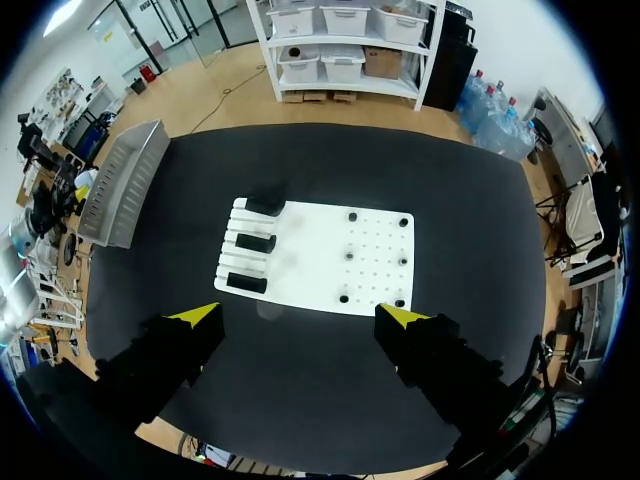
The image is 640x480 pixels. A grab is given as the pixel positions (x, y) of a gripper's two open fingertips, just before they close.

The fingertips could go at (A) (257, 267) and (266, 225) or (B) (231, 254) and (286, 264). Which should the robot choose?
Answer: A

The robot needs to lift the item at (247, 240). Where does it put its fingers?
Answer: [[257, 259], [262, 232]]

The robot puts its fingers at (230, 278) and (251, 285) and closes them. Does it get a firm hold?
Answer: No

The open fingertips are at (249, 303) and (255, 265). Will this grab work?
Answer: Yes

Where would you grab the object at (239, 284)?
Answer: [[250, 298], [255, 270]]

